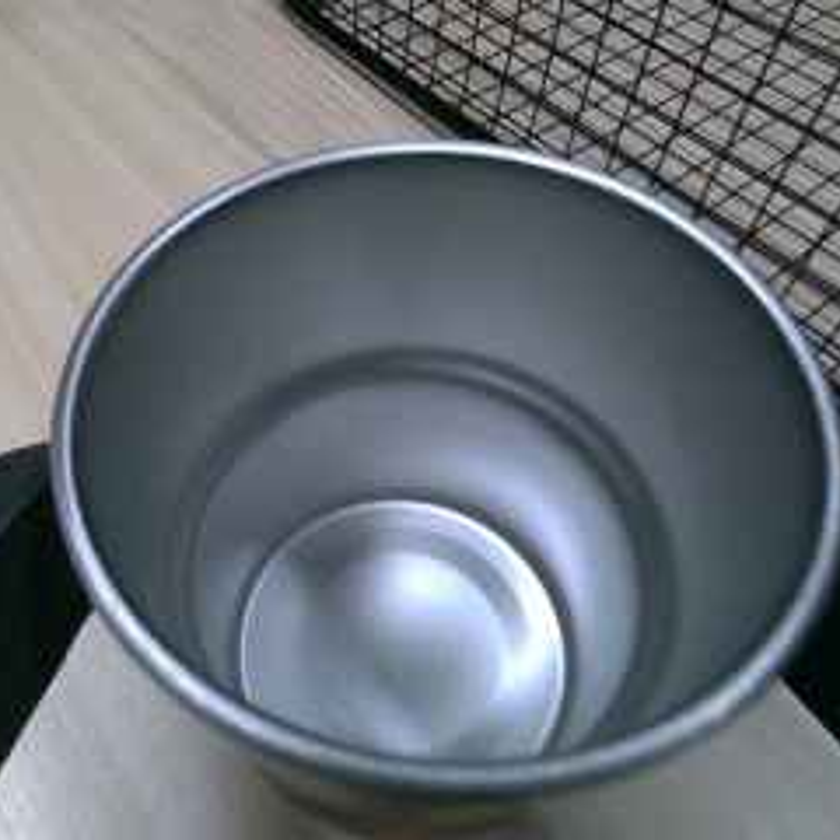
### 15 cm of clearance, enough for the shiny metal cup at column 453, row 474? Return JSON.
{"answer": true}

### Can you tell how far the shiny metal cup at column 453, row 474 is from the camera? Report lengths in cm. Return JSON.
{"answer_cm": 12}

